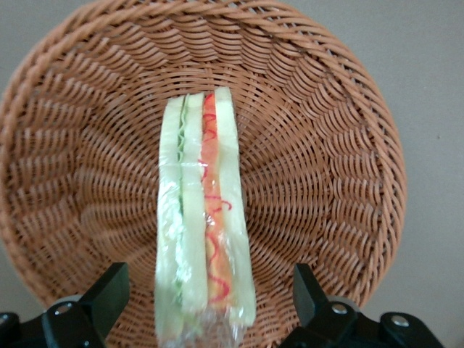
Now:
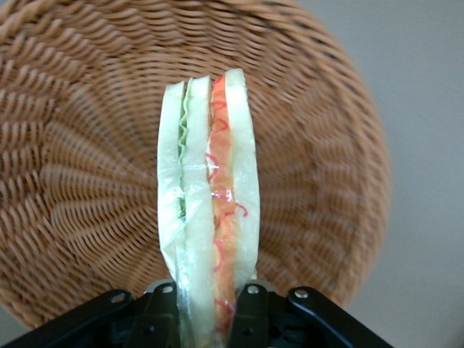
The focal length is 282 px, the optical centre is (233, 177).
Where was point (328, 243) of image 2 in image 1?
[341, 251]
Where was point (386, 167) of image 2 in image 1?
[401, 185]
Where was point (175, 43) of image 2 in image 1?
[209, 61]
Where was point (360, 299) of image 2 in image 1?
[366, 302]
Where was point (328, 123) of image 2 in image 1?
[348, 141]
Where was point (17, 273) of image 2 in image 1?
[50, 269]
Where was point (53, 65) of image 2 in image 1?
[95, 77]
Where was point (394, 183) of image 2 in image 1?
[404, 196]
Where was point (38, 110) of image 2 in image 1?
[76, 118]
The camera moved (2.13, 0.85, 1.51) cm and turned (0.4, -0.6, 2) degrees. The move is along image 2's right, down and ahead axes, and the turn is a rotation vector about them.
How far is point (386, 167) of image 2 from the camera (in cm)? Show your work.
Match in image 1: (401, 185)
Lens distortion: small
With the camera's turn undone = (401, 185) rotated by (-0.4, 0.6, -2) degrees = (405, 181)
Shift in x = 405 − 386 = 19 px
Pixels from centre = 405 − 233 = 172 px
Depth = (focal length × move right − pixels from centre × move ahead) ÷ shift = (282 × 2.13 − 172 × 1.51) ÷ 19 = (600.66 − 259.72) ÷ 19 = 340.94 ÷ 19 = 17.9 cm
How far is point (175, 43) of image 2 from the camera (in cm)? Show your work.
Match in image 1: (209, 61)
Lens distortion: small
With the camera's turn undone = (209, 61) rotated by (-0.4, 0.6, -2) degrees = (208, 64)
Shift in x = 208 − 175 = 33 px
Pixels from centre = 208 − 233 = -25 px
Depth = (focal length × move right − pixels from centre × move ahead) ÷ shift = (282 × 2.13 − (-25) × 1.51) ÷ 33 = (600.66 − (-37.75)) ÷ 33 = 638.41 ÷ 33 = 19.3 cm
